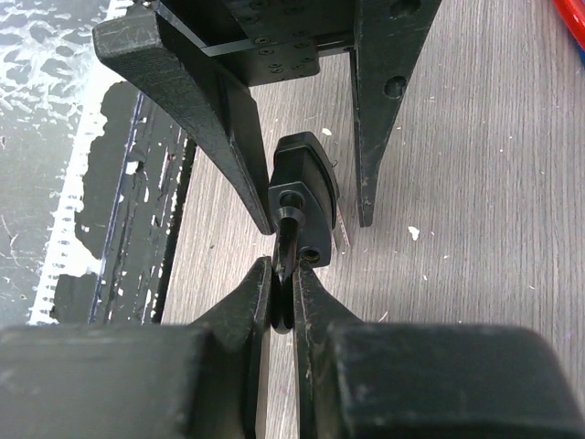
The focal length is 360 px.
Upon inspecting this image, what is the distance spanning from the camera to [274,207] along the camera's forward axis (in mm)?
160

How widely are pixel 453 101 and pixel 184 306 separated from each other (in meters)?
0.27

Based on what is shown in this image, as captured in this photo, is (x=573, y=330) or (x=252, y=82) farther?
(x=573, y=330)

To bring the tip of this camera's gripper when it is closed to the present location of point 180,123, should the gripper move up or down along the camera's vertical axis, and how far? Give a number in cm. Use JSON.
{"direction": "up", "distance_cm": 5.6}

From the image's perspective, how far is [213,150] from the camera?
0.15 metres

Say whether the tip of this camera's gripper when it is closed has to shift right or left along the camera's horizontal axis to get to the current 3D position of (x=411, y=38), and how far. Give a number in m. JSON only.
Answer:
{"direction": "right", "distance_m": 0.038}

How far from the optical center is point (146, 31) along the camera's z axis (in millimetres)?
99

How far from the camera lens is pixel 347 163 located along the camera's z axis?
0.28 m

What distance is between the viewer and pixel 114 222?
327 millimetres

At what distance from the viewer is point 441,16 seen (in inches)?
11.35

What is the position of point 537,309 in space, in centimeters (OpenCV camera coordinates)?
(16.4, 5.6, 23.2)

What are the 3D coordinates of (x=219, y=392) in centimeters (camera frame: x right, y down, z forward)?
(-1.0, 2.4, 5.1)

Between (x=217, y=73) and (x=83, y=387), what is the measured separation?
5.06 inches

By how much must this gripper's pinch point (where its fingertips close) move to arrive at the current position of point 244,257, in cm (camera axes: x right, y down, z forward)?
(-3.3, 0.9, 14.1)

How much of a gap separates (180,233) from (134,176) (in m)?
0.07

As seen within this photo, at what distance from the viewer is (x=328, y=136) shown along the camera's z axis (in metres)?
0.29

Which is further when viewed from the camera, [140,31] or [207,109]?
[207,109]

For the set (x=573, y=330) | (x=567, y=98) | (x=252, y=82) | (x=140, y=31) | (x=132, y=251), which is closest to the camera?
(x=140, y=31)

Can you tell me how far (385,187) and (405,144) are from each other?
0.04m

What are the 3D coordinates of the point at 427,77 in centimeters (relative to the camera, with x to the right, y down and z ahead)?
(11.0, -11.5, 28.1)

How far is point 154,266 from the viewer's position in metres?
0.31

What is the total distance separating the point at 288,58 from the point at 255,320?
115 millimetres

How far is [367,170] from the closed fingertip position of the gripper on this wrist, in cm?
5.5

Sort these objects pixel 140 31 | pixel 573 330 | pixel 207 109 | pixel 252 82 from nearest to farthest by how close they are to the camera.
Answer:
pixel 140 31 < pixel 207 109 < pixel 252 82 < pixel 573 330

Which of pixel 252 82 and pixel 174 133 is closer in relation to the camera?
pixel 252 82

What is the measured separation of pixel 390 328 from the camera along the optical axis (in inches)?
1.37
